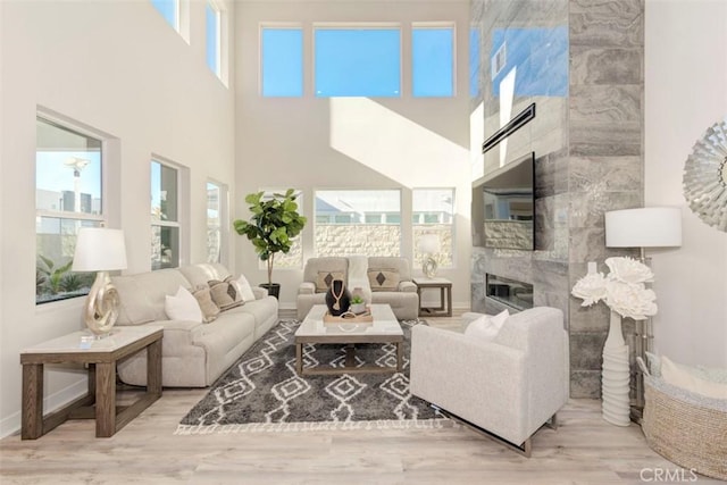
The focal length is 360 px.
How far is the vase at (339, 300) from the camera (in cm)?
363.7
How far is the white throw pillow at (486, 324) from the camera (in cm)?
221.9
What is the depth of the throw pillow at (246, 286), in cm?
465.4
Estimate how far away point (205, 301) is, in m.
3.62
